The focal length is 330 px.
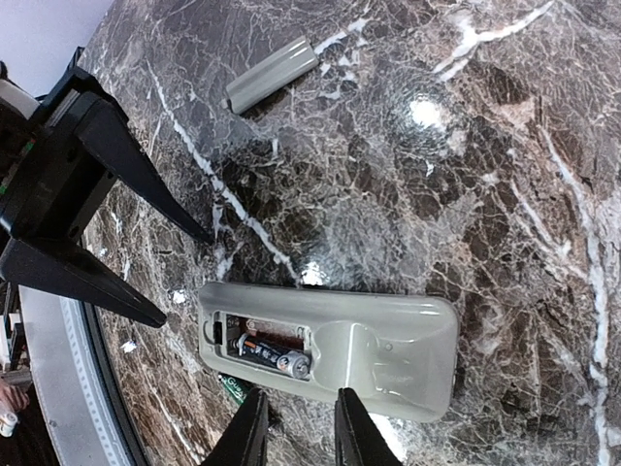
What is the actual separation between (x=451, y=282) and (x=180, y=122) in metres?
0.203

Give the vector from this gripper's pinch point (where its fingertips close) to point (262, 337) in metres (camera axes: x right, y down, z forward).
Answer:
(-0.018, -0.004, 0.053)

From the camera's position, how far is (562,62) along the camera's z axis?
93mm

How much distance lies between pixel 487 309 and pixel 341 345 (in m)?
0.058

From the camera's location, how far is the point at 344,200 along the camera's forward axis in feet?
0.481

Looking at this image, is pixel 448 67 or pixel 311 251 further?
pixel 311 251

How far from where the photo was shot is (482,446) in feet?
0.342

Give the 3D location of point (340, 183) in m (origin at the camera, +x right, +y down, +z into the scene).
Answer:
(0.018, -0.023, 0.149)

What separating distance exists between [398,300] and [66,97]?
0.540 ft

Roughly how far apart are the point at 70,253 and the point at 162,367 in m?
0.124

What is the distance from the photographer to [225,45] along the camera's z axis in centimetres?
20.1

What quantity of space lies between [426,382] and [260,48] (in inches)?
7.73

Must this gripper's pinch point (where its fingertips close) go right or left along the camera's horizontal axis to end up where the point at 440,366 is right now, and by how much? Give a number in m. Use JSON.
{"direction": "right", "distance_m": 0.048}

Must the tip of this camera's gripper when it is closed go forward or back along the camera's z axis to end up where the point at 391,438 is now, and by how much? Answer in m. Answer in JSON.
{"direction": "forward", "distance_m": 0.033}

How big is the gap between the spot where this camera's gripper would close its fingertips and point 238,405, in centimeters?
10.5

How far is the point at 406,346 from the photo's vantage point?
0.358ft

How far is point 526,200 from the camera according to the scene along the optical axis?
10.4cm

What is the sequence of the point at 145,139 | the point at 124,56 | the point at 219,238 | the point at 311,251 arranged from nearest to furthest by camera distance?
the point at 311,251, the point at 219,238, the point at 145,139, the point at 124,56

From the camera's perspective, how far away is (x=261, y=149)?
176 mm

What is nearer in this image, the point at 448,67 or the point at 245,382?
the point at 448,67

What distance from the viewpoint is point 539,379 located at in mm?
96

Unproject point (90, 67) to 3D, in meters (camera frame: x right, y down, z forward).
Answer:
(-0.304, -0.240, 0.374)

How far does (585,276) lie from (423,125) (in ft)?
0.290

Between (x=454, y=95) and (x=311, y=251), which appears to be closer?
(x=454, y=95)

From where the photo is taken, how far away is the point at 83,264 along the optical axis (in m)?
0.147

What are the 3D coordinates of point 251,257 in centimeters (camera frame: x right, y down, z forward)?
(-2.6, 1.3, 17.6)

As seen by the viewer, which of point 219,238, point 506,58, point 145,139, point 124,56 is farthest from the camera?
point 124,56
